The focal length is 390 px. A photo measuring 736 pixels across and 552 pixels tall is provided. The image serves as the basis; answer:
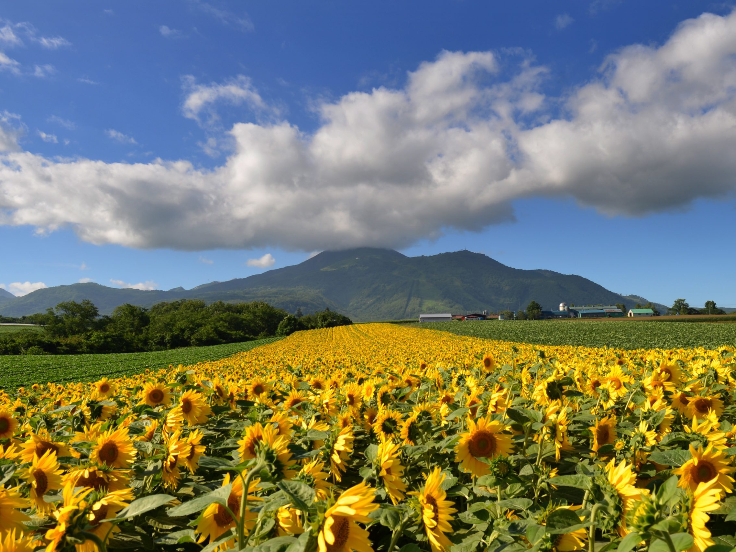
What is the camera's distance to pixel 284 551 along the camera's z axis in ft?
3.61

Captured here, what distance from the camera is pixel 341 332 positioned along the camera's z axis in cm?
6450

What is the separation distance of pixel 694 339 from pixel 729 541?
135ft

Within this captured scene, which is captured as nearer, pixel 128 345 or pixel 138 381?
pixel 138 381

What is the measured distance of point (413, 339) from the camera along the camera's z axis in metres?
32.4

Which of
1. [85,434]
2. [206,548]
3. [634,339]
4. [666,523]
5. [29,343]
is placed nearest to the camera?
[666,523]

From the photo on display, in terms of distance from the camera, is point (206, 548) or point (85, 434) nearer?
point (206, 548)

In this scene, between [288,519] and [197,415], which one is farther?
[197,415]

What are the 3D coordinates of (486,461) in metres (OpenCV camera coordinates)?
(0.65, 1.03, 2.15)

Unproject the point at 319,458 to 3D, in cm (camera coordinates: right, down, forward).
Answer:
(-27, 101, 211)

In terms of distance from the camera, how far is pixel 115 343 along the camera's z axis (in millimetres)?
57572

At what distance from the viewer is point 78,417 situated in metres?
3.03

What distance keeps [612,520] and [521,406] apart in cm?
142

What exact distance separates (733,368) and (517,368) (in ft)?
7.12

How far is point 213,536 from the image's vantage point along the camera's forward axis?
1514mm

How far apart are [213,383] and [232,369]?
4.60m

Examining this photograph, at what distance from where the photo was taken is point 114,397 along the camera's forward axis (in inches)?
158

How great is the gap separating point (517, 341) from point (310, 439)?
3979 cm

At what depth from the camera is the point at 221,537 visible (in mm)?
1404

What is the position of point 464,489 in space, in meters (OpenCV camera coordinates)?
(0.48, 1.06, 1.93)

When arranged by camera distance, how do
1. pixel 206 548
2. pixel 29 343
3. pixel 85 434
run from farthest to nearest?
pixel 29 343, pixel 85 434, pixel 206 548

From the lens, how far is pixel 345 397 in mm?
3177

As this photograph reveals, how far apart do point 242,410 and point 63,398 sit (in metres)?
2.54
